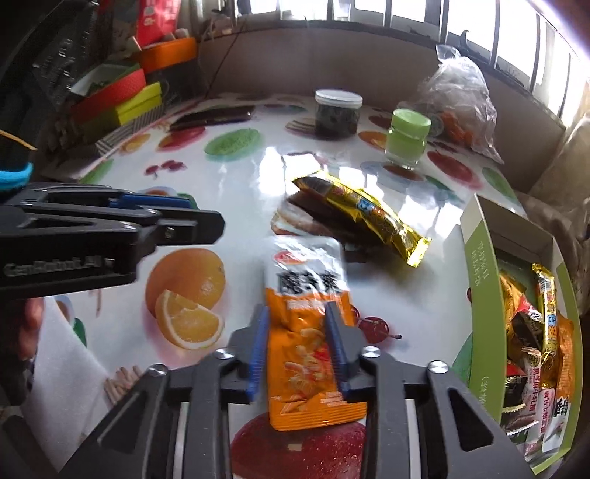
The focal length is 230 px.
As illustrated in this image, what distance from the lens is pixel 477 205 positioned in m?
0.148

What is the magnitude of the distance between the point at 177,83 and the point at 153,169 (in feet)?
1.537

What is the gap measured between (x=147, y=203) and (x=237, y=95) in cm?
53.4

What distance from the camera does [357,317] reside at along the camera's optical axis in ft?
0.432

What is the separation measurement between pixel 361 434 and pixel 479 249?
15.7cm

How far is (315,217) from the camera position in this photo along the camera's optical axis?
18.6cm

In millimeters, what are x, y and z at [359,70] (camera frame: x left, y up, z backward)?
(-155, 430, -398)

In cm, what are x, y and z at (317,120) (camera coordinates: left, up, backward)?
(-3.4, 19.5, -29.8)

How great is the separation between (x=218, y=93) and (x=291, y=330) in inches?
26.77

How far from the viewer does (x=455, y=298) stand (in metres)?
0.136

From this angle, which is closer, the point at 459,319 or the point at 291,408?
the point at 291,408

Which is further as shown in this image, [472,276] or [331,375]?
[472,276]

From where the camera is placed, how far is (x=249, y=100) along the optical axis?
436 mm

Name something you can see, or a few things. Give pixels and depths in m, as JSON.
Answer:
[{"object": "orange snack packet", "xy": [306, 332], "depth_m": 0.114}]

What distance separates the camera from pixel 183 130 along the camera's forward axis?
331 mm

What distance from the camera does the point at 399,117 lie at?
0.711 feet

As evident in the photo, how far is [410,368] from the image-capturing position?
0.225 ft

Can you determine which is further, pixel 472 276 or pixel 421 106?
pixel 421 106
